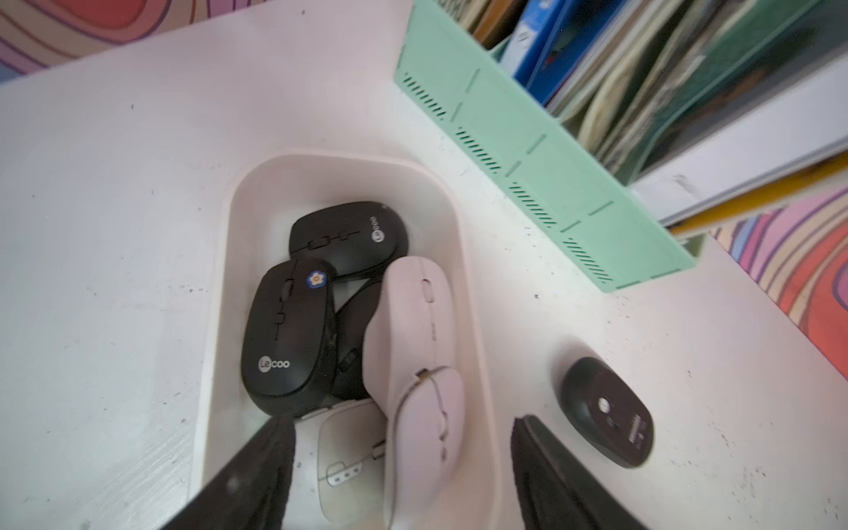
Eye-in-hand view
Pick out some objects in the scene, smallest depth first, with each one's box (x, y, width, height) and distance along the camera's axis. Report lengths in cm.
1. white computer mouse: [383, 367, 82, 163]; 16.2 cm
2. white computer mouse: [282, 399, 105, 131]; 18.3 cm
3. black computer mouse: [241, 257, 95, 160]; 18.4 cm
4. white computer mouse: [363, 256, 93, 161]; 19.3 cm
5. black computer mouse: [330, 278, 52, 122]; 21.8 cm
6. black computer mouse: [289, 201, 119, 80]; 23.6 cm
7. black computer mouse: [558, 357, 96, 110]; 25.0 cm
8. blue folder: [527, 0, 101, 105]; 28.6 cm
9. green plastic file holder: [395, 0, 301, 292]; 29.2 cm

